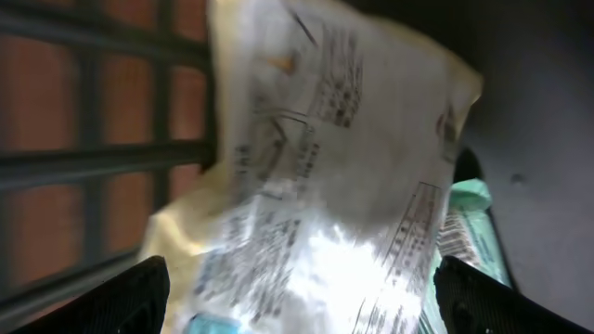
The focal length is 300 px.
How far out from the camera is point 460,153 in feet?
0.521

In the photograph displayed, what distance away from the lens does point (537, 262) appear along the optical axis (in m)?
0.149

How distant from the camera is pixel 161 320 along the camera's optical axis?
93mm

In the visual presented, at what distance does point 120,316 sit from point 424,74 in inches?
6.08

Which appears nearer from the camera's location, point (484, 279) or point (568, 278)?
point (484, 279)

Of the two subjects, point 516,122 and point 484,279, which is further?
point 516,122

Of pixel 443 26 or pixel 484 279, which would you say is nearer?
pixel 484 279

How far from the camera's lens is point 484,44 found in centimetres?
14.8

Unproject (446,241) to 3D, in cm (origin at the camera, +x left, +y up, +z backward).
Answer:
(-7.6, -3.8, -15.3)

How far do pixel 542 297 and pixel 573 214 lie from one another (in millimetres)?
45

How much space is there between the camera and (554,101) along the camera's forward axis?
13.8 cm

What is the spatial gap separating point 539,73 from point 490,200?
64 millimetres

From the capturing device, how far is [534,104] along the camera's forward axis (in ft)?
0.467

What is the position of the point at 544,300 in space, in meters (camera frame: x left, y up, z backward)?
(-0.124, -0.067, -0.151)

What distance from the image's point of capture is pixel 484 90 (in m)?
0.150

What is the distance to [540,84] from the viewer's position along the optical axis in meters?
0.140

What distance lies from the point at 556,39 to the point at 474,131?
2.01 inches

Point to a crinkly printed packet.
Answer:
[324, 167]
